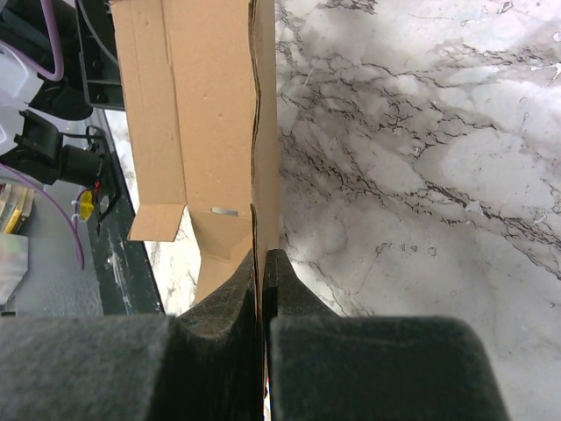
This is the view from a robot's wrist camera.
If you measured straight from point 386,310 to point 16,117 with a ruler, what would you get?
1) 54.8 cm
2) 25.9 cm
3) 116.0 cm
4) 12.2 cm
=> 1
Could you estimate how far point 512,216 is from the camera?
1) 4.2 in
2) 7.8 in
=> 2
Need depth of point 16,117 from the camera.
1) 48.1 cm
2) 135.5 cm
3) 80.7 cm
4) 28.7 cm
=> 1
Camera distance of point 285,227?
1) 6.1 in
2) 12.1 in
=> 2
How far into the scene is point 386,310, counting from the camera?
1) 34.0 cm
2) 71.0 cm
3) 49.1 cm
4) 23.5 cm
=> 4
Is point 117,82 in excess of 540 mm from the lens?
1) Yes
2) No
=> 2
